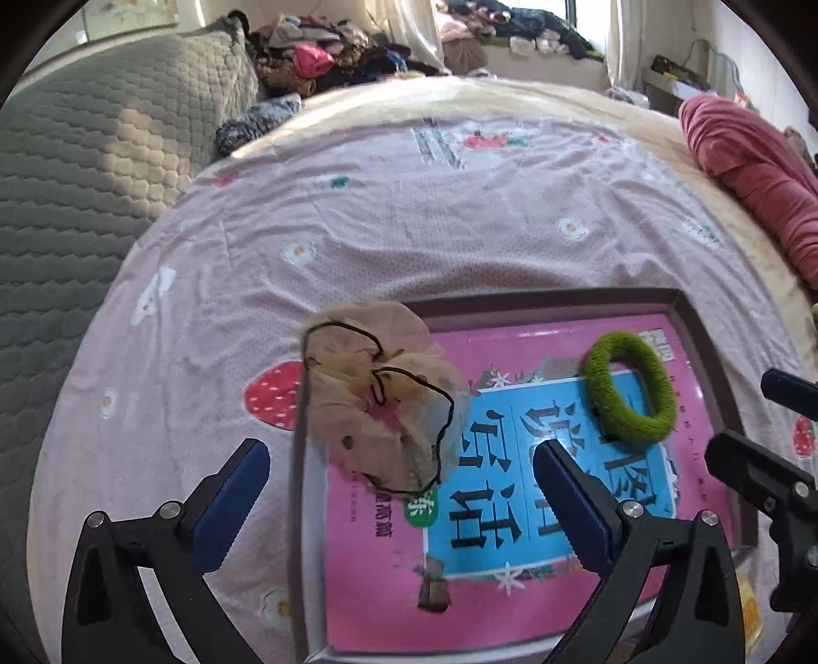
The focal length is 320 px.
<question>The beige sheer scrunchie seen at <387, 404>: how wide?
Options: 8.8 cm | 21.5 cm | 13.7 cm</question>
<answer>8.8 cm</answer>
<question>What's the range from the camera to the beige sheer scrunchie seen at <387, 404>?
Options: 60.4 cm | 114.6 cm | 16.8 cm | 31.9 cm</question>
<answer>16.8 cm</answer>
